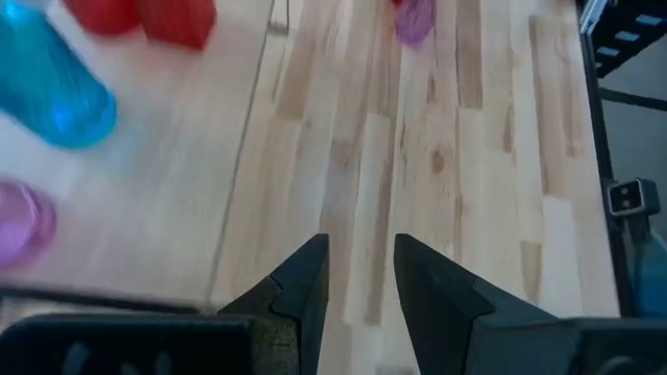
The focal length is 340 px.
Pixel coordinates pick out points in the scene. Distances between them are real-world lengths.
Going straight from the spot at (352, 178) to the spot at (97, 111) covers 28.5cm.
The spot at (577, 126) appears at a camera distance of 52.5cm.
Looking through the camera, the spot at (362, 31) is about 52.9cm away.
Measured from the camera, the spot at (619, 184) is 46.6cm away.
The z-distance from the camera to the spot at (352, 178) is 44.9cm.
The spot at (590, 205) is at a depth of 48.3cm.
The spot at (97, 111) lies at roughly 25.7cm from the camera.
